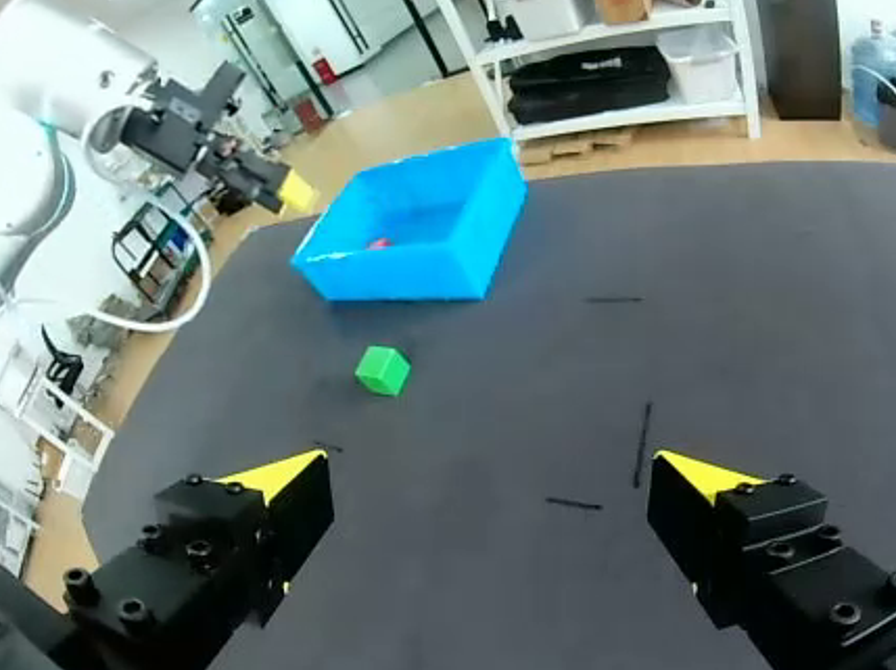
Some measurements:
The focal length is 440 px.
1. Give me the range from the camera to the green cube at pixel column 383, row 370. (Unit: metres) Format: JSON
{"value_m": 0.354}
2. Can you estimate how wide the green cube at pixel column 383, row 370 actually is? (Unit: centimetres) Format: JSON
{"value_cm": 4.6}
